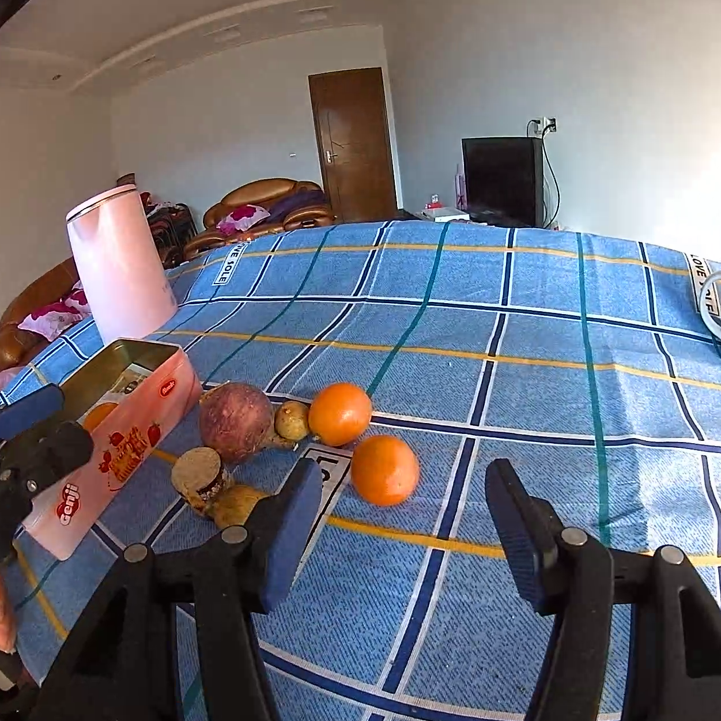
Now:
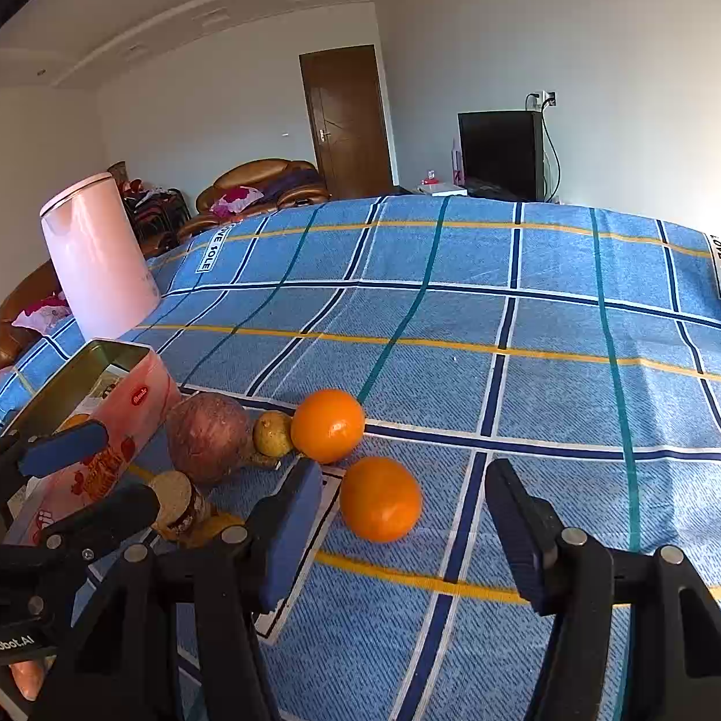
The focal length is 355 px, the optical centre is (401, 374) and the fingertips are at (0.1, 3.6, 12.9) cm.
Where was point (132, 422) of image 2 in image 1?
[159, 411]
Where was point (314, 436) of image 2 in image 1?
[330, 420]
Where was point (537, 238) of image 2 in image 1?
[527, 260]
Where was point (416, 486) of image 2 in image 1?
[415, 464]
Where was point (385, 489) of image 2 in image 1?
[388, 465]
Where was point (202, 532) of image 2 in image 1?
[228, 497]
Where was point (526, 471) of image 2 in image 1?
[508, 453]
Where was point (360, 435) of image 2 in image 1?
[367, 423]
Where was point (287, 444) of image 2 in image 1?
[305, 429]
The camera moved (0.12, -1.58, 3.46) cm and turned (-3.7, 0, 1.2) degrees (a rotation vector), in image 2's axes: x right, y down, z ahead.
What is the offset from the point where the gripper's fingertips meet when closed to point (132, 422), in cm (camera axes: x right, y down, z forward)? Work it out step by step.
Same point in image 1: (159, 411)
Lens distortion: too large to triangulate
Depth by eye ≈ 19.1 cm
Right of the camera ≈ -18.5 cm
Down from the camera ≈ 3.3 cm
Offset = (right, down, depth) - fingertips = (-18.5, 3.3, 19.1) - (0.1, 3.6, 12.9) = (-18.6, -0.3, 6.2) cm
Between the fingers? no
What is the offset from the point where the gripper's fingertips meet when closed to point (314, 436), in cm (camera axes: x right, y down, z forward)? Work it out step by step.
Same point in image 1: (330, 420)
Lens distortion: small
Without the rotation = (330, 420) rotated by (3.7, 0, -1.2) degrees = (331, 398)
Parallax in y = 398 - 436 = -38 px
Pixels from centre = 398 - 374 = 24 px
Depth = (focal length * move down - pixels from centre * move ahead) / parallax = (355 * (-1.58) - 24 * 3.46) / (-38) = (-560.9 - 83.04) / (-38) = -643.94 / (-38) = 16.9 cm
Right of the camera ≈ -4.2 cm
Down from the camera ≈ 3.1 cm
Offset = (right, down, depth) - fingertips = (-4.2, 3.1, 16.9) - (0.1, 3.6, 12.9) = (-4.3, -0.5, 4.0) cm
Between the fingers? no
